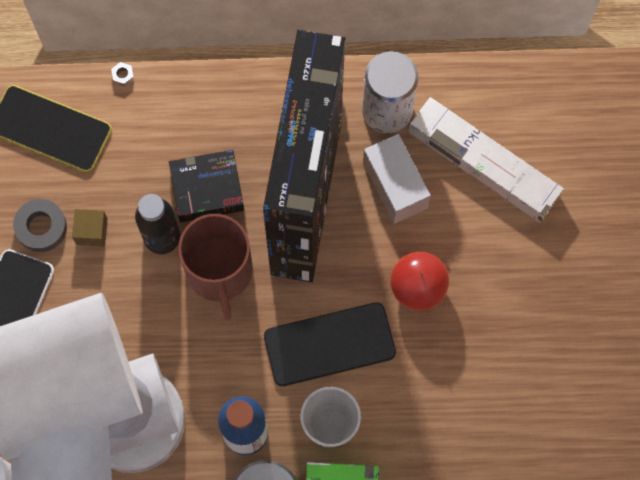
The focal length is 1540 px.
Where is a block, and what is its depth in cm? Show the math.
Pixel: (89, 227)
Edges: (88, 245), (91, 210)
Size in pixels = sqrt((91 - 88)^2 + (245 - 210)^2) = 35 px
Physical size: about 4.4 cm
Depth = focal length * physical size / size in pixels = 1540 * 4.4 / 35 = 193.6 cm
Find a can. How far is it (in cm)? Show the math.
Pixel: (389, 92)
Edges: (363, 90), (415, 94)
Size in pixels = sqrt((415 - 363)^2 + (94 - 90)^2) = 52 px
Physical size: about 6.4 cm
Depth = focal length * physical size / size in pixels = 1540 * 6.4 / 52 = 189.5 cm
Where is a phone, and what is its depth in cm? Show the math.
Pixel: (52, 129)
Edges: (40, 154), (60, 104)
Size in pixels = sqrt((60 - 40)^2 + (154 - 104)^2) = 54 px
Physical size: about 7.1 cm
Depth = focal length * physical size / size in pixels = 1540 * 7.1 / 54 = 202.5 cm
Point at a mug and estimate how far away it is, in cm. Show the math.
Pixel: (216, 258)
Edges: (193, 290), (245, 232)
Size in pixels = sqrt((245 - 193)^2 + (290 - 232)^2) = 78 px
Physical size: about 9.9 cm
Depth = focal length * physical size / size in pixels = 1540 * 9.9 / 78 = 195.5 cm
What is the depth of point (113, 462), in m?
1.83
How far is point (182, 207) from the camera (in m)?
1.93
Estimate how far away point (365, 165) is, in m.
1.96
